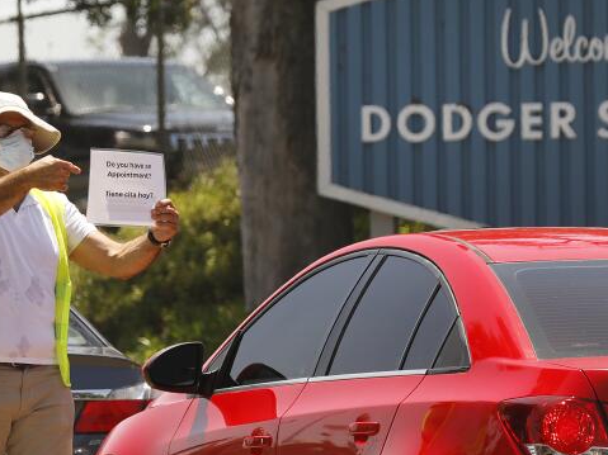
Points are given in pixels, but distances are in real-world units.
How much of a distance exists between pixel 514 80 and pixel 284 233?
2433 millimetres

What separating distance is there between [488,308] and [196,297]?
104 feet

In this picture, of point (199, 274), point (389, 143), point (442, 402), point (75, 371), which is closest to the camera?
point (442, 402)

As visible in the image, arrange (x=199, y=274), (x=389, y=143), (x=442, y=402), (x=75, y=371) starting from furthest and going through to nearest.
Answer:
(x=199, y=274), (x=389, y=143), (x=75, y=371), (x=442, y=402)

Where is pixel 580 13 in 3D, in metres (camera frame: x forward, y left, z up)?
(39.84, -1.95, 1.51)

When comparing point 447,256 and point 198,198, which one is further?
point 198,198

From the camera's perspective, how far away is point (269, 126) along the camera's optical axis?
41357 mm

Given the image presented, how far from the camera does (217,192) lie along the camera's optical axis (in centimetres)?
5035

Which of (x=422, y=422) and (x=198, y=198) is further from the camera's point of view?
(x=198, y=198)

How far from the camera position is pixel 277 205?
41.2 metres

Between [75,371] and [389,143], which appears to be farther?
[389,143]

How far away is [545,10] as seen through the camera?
39804mm

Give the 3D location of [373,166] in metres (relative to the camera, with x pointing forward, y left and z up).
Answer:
(39.76, -0.49, 0.43)

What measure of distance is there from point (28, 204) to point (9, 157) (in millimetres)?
294

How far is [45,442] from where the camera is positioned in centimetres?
1810

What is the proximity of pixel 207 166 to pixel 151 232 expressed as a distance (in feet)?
114

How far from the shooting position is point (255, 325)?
65.2 feet

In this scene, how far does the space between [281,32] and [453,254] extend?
23.6 metres

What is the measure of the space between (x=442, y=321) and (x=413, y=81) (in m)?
22.5

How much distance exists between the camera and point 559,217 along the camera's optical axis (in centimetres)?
3982

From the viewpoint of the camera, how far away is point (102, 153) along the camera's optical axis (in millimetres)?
19755

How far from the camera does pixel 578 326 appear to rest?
16826mm

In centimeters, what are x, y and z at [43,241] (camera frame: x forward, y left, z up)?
(1825, 84, -5)
